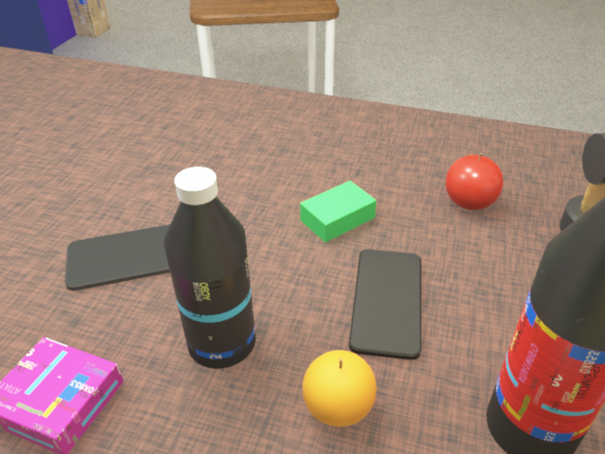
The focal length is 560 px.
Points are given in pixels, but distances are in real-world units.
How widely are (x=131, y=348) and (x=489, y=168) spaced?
1.436ft

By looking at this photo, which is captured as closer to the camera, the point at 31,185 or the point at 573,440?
the point at 573,440

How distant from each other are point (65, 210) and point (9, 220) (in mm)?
62

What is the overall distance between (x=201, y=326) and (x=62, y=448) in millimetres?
139

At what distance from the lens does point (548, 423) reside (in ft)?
1.327

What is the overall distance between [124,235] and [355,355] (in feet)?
1.053

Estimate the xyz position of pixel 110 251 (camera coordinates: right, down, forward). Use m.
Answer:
(-0.211, 0.027, 0.631)

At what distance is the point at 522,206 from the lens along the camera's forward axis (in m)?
0.697

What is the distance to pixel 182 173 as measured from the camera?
0.427 metres

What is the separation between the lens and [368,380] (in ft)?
1.483

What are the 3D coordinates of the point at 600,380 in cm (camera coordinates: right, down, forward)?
(19.8, 10.2, 36.5)

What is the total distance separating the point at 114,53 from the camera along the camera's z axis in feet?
8.296

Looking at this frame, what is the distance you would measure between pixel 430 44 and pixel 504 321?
2.295 m

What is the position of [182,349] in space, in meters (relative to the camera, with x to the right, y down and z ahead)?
(-0.113, 0.115, 0.538)

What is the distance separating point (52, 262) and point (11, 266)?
0.043 meters

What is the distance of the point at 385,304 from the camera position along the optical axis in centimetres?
56.5

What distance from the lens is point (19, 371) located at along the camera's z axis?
490mm

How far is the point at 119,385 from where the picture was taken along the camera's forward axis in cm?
50.6

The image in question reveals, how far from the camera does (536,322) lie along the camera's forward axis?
0.371 metres
